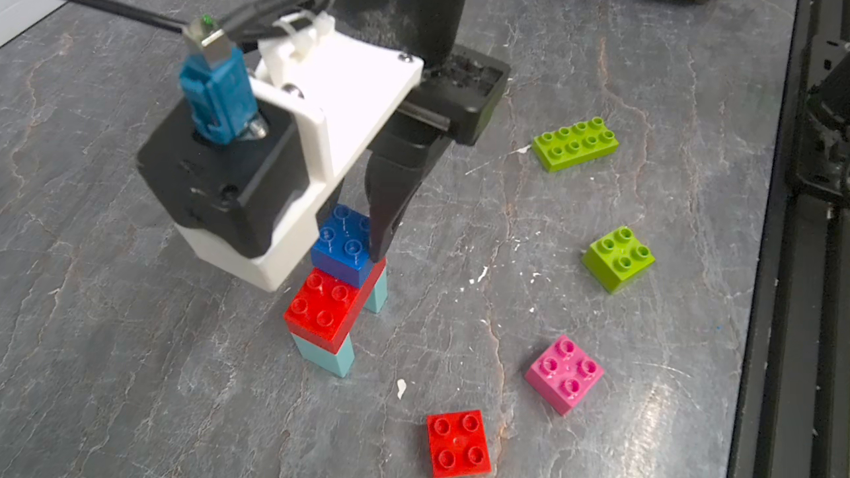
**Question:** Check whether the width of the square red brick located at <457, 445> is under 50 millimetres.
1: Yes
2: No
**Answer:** 1

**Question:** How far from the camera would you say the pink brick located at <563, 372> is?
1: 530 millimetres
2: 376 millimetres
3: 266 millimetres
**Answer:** 3

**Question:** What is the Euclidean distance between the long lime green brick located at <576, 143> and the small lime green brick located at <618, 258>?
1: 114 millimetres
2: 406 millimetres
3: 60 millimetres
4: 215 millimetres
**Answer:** 1

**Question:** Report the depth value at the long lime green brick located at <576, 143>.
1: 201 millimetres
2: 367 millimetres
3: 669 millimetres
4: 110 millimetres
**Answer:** 2

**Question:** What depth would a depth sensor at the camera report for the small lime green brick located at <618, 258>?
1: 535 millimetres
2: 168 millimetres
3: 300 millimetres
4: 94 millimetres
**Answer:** 3

